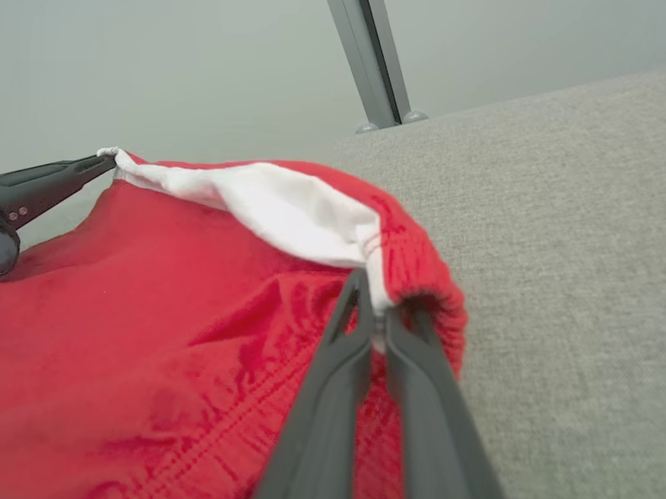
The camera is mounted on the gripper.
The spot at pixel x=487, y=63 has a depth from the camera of 51 cm.
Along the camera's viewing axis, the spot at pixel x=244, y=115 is 64 cm out.
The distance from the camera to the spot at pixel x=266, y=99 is 61 cm.
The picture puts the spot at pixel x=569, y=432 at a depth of 10 cm.
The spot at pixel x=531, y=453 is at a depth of 10 cm.
